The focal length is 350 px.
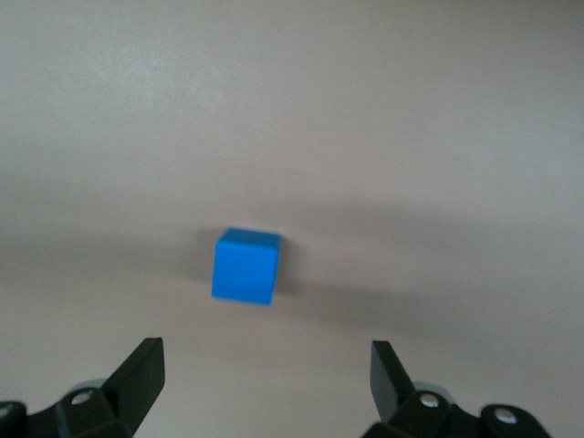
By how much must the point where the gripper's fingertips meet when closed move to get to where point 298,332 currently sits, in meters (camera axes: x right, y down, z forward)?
(0.015, 0.050, 0.182)

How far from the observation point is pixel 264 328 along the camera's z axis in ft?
1.134

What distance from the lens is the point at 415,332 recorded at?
34.6 centimetres

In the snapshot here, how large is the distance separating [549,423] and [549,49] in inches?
14.50

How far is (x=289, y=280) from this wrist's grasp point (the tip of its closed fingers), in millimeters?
171

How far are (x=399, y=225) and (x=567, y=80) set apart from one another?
18.4cm

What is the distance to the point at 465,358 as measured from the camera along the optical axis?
1.156 feet

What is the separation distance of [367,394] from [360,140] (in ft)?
0.838

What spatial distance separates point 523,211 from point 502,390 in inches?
7.38

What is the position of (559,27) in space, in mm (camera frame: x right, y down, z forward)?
(216, -157, 286)

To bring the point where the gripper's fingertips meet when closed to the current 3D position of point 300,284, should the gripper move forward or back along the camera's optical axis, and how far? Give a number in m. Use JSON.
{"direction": "forward", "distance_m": 0.172}

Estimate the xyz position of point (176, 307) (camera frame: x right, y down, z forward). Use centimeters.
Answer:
(-11.4, 8.4, 34.1)

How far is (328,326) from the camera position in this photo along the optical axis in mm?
345

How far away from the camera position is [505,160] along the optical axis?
31.0 centimetres

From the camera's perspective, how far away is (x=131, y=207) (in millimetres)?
320

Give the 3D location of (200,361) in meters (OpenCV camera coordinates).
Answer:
(-0.094, 0.142, 0.353)

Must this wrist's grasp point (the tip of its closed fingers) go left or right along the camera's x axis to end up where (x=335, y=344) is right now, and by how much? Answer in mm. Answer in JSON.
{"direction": "right", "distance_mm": 51}

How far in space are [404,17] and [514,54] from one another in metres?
0.097

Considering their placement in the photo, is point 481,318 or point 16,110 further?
point 481,318

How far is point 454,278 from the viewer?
1.096 feet

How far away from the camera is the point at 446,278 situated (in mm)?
334

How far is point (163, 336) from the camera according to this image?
347 mm

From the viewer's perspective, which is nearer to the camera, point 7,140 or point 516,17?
point 516,17

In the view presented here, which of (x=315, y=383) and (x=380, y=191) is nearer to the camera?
(x=380, y=191)

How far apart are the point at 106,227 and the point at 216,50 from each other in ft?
0.610
